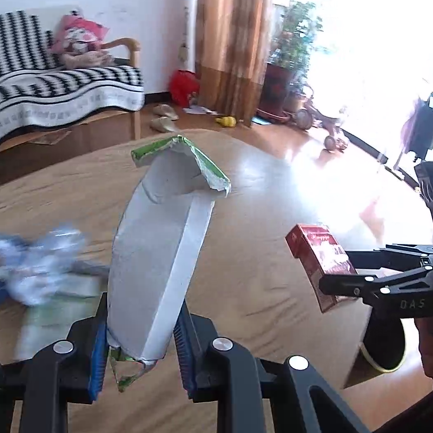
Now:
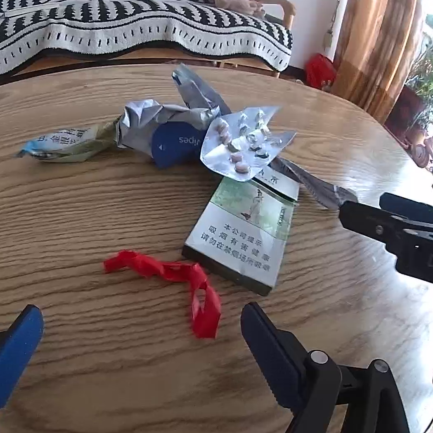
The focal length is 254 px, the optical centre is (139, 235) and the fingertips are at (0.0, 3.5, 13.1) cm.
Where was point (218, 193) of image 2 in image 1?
[32, 317]
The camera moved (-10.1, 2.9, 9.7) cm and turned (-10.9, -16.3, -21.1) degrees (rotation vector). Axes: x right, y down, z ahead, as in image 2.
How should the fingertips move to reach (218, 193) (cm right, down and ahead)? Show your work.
In image 1: (32, 317)
Lens distortion: too large to triangulate
Depth by eye ≈ 15.6 cm
Right of the camera ≈ 5.0 cm
Down from the camera ≈ -2.7 cm
From the fingertips = (right, down, depth) - fingertips = (5.0, -2.7, 15.6) - (0.0, 3.5, 13.1) = (5.0, -6.2, 2.5) cm
Between the fingers? no
